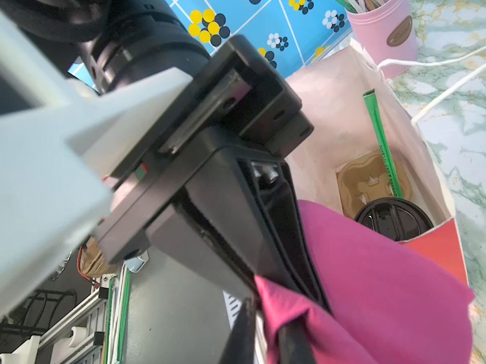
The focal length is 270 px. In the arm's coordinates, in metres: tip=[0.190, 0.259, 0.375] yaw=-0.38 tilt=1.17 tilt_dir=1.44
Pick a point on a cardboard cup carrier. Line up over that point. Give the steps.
Cardboard cup carrier: at (368, 177)
Going straight down, the gripper lands at: (262, 311)
Gap right in the image ≈ 0.010 m
Gap up in the image ≈ 0.237 m
Image right, in the arm's axes = (cos(yaw), sin(yaw)) = (cos(-0.38), sin(-0.38)) = (0.929, -0.371)
Image up, in the arm's axes = (-sin(yaw), cos(yaw)) = (0.371, 0.929)
Move = gap right × image right + gap up × image up = 0.010 × (0.929, -0.371) + 0.237 × (0.371, 0.929) = (0.097, 0.216) m
Goal = tip + move = (0.190, 0.259) + (0.097, 0.216) = (0.287, 0.475) m
Length of the move = √(0.097² + 0.216²) = 0.237 m
Already lined up (within 0.02 m)? 0.237 ≥ 0.02, so no
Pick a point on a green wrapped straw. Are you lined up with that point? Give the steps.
Green wrapped straw: at (382, 145)
Going straight down, the gripper lands at: (262, 311)
Gap right in the image ≈ 0.049 m
Gap up in the image ≈ 0.205 m
Image right, in the arm's axes = (cos(yaw), sin(yaw)) = (cos(-0.38), sin(-0.38)) = (0.929, -0.371)
Image up, in the arm's axes = (-sin(yaw), cos(yaw)) = (0.371, 0.929)
Move = gap right × image right + gap up × image up = 0.049 × (0.929, -0.371) + 0.205 × (0.371, 0.929) = (0.122, 0.172) m
Goal = tip + move = (0.190, 0.259) + (0.122, 0.172) = (0.312, 0.431) m
Length of the move = √(0.122² + 0.172²) = 0.211 m
Lined up (within 0.02 m)? 0.211 ≥ 0.02, so no
